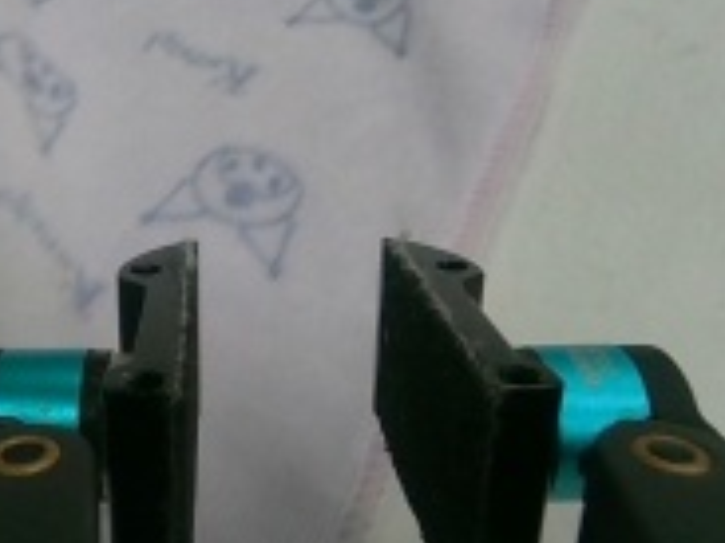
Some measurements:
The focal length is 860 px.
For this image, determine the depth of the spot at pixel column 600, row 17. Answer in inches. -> Approximately 7.7 inches.
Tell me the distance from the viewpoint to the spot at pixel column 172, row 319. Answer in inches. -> Approximately 3.2 inches.
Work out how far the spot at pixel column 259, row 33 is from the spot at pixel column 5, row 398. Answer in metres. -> Approximately 0.130 metres.
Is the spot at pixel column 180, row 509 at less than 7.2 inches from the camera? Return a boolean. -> True
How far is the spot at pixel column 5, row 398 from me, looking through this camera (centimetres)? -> Approximately 7.5 centimetres.
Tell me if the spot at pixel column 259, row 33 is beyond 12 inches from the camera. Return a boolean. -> False
